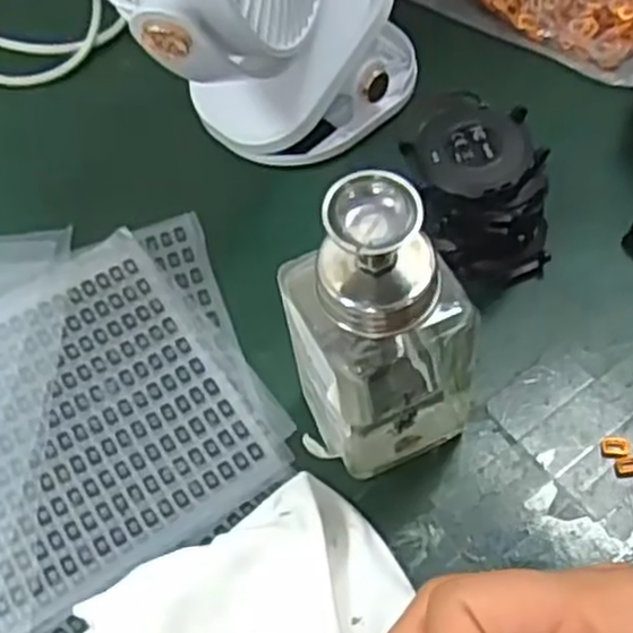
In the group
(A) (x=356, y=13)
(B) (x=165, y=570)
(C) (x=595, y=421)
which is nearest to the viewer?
(B) (x=165, y=570)

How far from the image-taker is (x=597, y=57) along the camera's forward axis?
439 mm

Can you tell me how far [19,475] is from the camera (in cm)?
32.9

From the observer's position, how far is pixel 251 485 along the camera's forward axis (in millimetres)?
315

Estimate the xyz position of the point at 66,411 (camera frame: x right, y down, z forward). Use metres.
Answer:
(-0.099, 0.040, 0.343)

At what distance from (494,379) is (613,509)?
7.2cm

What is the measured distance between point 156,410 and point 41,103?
198 mm

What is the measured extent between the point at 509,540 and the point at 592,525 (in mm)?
33

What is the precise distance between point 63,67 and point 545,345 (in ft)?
0.937

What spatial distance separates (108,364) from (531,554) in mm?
189

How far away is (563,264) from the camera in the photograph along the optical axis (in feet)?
1.210

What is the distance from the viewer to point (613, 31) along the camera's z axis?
17.27 inches

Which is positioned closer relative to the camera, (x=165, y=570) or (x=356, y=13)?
(x=165, y=570)

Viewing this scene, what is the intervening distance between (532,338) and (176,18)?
180mm

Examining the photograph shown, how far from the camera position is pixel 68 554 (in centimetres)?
30.7

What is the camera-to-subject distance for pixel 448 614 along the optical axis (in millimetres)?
180

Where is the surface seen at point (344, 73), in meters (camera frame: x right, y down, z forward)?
(0.015, -0.108, 0.400)

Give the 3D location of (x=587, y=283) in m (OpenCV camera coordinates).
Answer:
(0.121, -0.014, 0.362)

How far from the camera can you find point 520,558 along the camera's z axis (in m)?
0.291

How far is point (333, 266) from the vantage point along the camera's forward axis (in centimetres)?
26.0

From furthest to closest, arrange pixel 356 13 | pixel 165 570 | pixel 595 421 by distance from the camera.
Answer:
pixel 356 13 → pixel 595 421 → pixel 165 570
